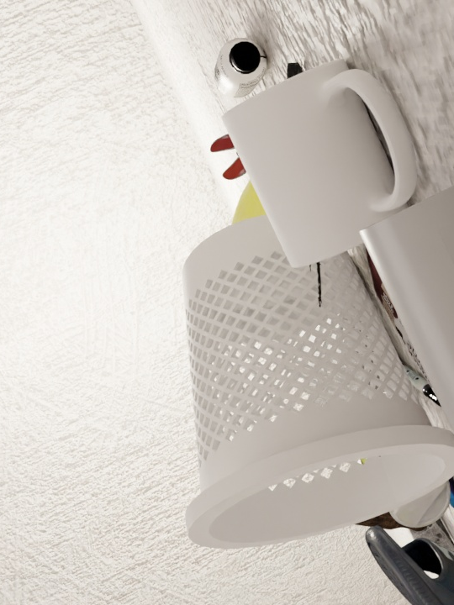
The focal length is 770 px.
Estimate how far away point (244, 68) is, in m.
0.634
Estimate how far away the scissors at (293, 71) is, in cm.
52.2
